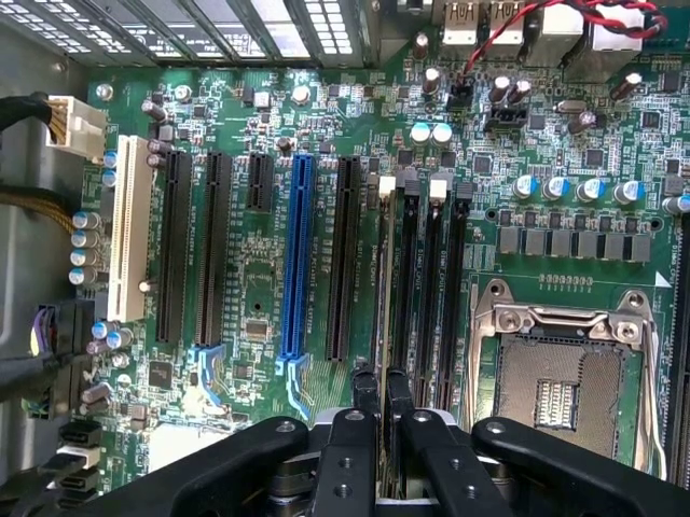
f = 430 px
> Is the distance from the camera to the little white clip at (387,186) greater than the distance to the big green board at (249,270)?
No.
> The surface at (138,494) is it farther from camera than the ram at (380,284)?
No.
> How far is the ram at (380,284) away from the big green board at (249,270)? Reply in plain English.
roughly 6.2 centimeters
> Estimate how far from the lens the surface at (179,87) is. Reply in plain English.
Somewhere near 20.4 centimeters.
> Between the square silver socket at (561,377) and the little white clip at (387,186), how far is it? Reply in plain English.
10.9 centimeters
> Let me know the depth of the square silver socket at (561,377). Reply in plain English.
I'd say 17.9 centimeters.
